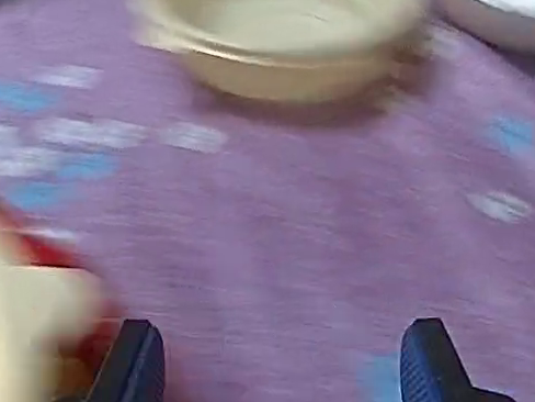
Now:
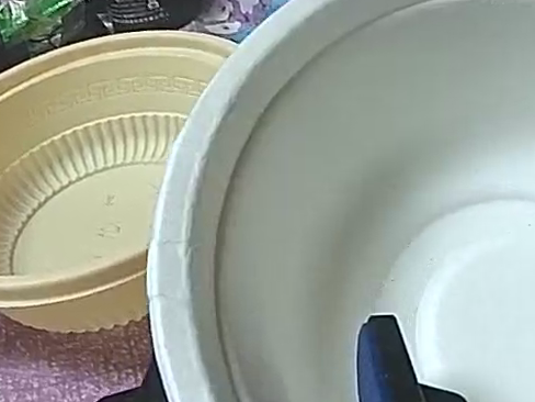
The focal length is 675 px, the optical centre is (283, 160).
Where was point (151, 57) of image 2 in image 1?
out of view
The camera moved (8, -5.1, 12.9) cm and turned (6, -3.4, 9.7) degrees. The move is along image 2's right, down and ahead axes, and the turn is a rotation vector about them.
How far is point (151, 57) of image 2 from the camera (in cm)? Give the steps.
Match in image 1: out of view, so can't triangulate
Depth by eye ≈ 27.8 cm
